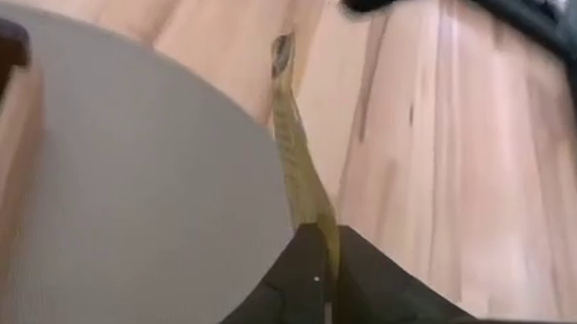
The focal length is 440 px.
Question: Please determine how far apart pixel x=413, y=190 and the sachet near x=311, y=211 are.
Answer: 20.0 cm

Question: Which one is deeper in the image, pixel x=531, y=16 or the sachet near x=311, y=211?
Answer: pixel x=531, y=16

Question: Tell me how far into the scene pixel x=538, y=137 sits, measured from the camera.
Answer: 40.3 cm

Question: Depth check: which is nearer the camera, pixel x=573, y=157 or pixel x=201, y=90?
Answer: pixel x=201, y=90

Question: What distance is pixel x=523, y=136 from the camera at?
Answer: 39.3 cm

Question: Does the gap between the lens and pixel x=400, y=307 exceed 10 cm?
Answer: no

